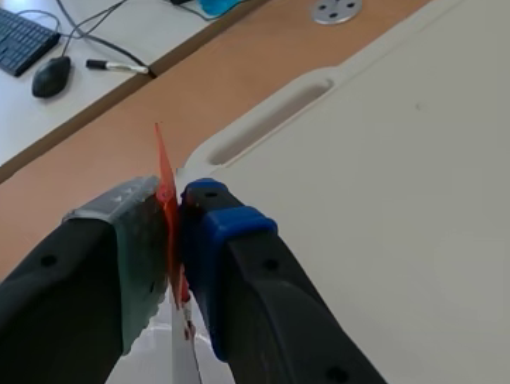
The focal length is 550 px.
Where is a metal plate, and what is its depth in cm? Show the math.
Position in the image: (328, 13)
Edges: (312, 15), (361, 2)
Size in the image = √((361 - 312)² + (15 - 2)²) = 51 px
Actual size ≈ 7.3 cm
Depth = focal length × actual size / size in the image = 550 × 7.3 / 51 = 78.7 cm
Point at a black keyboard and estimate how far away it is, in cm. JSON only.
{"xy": [0, 36], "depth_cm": 108.6}
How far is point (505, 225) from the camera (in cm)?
27.4
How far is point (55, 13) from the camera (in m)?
1.091
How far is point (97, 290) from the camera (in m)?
0.095
